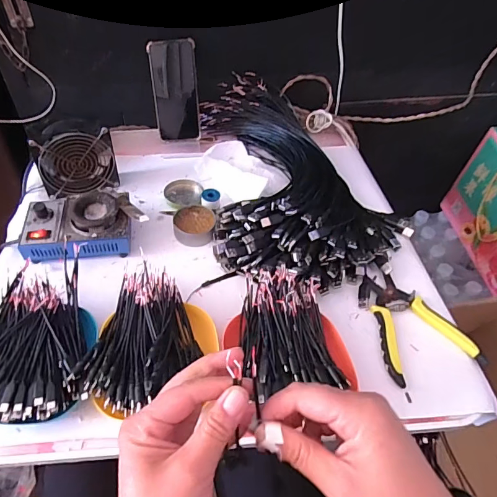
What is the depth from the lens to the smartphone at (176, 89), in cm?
68.5
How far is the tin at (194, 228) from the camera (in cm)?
58.9
